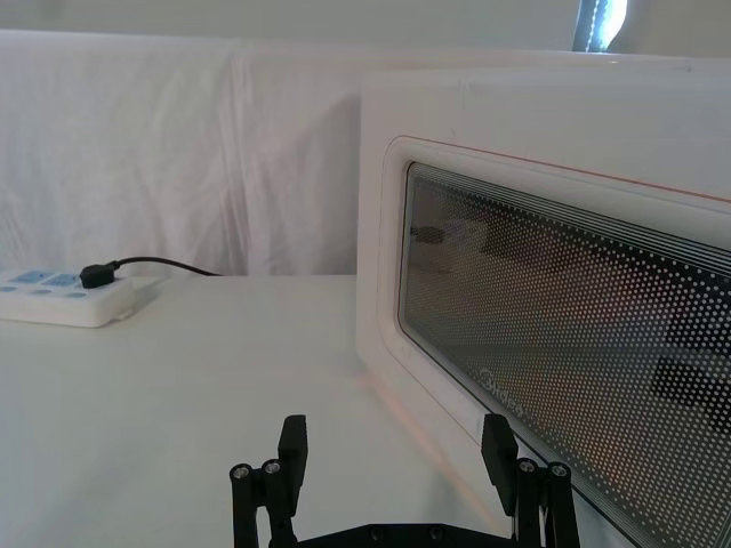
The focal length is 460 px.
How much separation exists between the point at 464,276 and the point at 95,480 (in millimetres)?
265

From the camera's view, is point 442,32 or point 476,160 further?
point 442,32

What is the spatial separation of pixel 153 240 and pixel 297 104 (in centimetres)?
28.7

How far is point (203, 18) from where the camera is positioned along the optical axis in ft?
2.454

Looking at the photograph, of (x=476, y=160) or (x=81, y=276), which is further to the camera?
(x=81, y=276)

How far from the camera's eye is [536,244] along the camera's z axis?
21.1 centimetres

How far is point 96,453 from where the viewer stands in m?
0.307

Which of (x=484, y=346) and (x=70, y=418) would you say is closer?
(x=484, y=346)

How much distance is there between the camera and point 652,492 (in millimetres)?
171

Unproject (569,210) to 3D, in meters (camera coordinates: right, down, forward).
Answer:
(0.084, -0.027, 0.191)

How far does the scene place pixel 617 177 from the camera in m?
0.166

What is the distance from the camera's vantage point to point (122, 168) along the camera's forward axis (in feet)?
2.033

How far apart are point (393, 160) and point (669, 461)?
22.6 cm

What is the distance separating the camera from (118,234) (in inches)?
25.70

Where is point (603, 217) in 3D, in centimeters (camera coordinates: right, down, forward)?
(9.2, -2.2, 17.7)

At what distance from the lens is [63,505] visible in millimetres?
268

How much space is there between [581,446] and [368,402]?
19.6 centimetres
